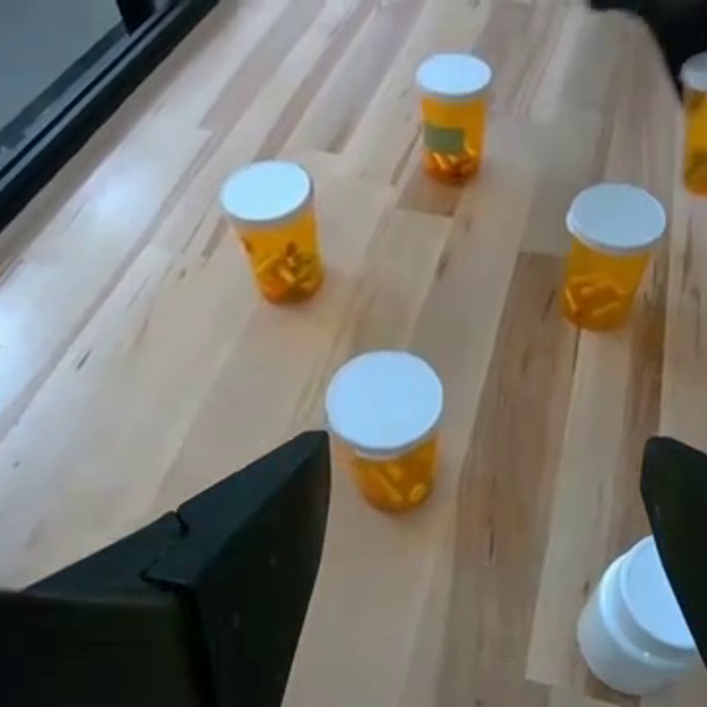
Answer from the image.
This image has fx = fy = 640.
> If the translucent orange pill bottle near 454,75 were picked up and set down right beside the white cap near 383,395, would it have moved mostly away from the camera or toward the camera?
Toward the camera
> If a background remover erased everything farther away than the nearer of the white cap near 383,395 and the translucent orange pill bottle near 454,75, would the white cap near 383,395 survive?
Yes
> In pixel coordinates with the origin at the top-left and y increasing downward, which has the larger y value: the white cap near 383,395 or the translucent orange pill bottle near 454,75?
The white cap
